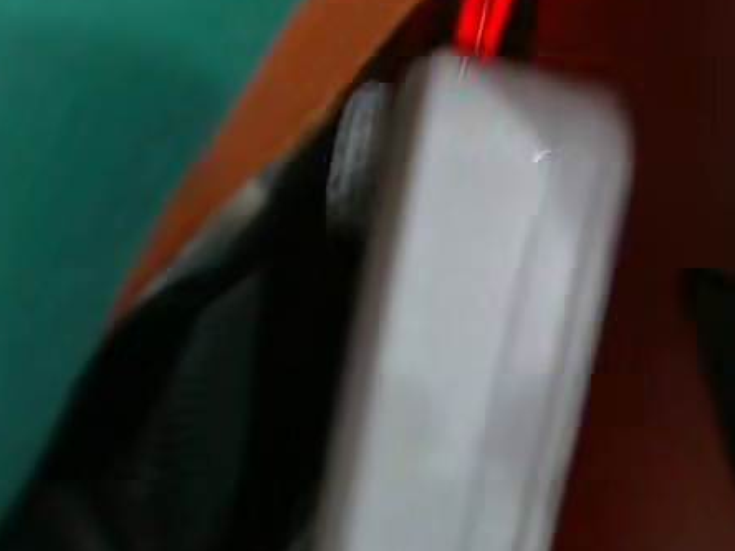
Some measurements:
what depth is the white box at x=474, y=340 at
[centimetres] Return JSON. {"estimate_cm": 8.1}
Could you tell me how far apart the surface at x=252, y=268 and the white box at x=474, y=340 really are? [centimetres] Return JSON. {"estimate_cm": 2.9}
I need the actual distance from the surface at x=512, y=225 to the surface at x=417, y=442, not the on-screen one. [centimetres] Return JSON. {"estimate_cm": 3.0}
